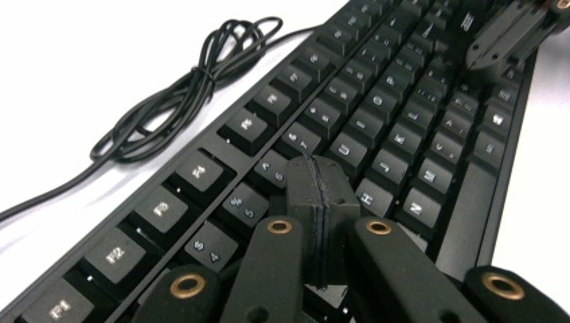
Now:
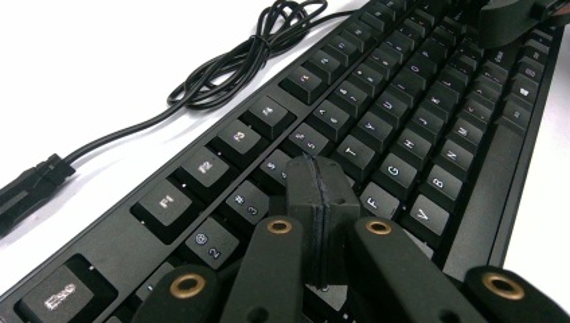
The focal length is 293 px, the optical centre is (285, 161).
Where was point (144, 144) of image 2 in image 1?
[60, 211]
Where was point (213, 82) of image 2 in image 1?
[146, 127]
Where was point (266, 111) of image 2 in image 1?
[198, 170]
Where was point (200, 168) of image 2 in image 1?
[111, 257]
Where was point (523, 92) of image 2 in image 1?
[496, 120]
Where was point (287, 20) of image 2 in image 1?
[238, 43]
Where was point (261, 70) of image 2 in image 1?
[204, 108]
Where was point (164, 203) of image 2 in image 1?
[59, 312]
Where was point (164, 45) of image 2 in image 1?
[94, 80]
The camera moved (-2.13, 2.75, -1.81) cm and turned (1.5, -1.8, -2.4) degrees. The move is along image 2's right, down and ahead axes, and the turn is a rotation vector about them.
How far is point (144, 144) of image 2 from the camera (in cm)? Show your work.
In image 1: (60, 211)
Lens distortion: small
Without the rotation = (60, 211) rotated by (-1.5, 1.8, 2.4) degrees = (71, 209)
Shift in x = 71 - 144 = -73 px
Pixels from centre = 71 - 285 = -214 px
Depth = (focal length * move right - pixels from centre * move ahead) / shift = (293 * (-2.13) - (-214) * (-1.81)) / (-73) = (-624.09 - 387.34) / (-73) = -1011.43 / (-73) = 13.9 cm
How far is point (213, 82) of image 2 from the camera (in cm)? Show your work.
In image 1: (146, 127)
Lens distortion: small
Without the rotation = (146, 127) rotated by (-1.5, 1.8, 2.4) degrees = (159, 130)
Shift in x = 159 - 213 = -54 px
Pixels from centre = 159 - 285 = -126 px
Depth = (focal length * move right - pixels from centre * move ahead) / shift = (293 * (-2.13) - (-126) * (-1.81)) / (-54) = (-624.09 - 228.06) / (-54) = -852.15 / (-54) = 15.8 cm
